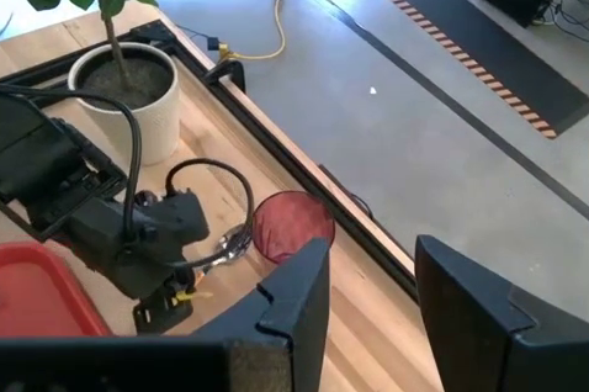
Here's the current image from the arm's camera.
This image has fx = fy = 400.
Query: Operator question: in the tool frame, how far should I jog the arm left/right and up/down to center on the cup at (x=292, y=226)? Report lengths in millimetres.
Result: It's 62 mm left and 147 mm down.
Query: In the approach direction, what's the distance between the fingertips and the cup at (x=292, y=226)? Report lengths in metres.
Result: It's 0.307 m.
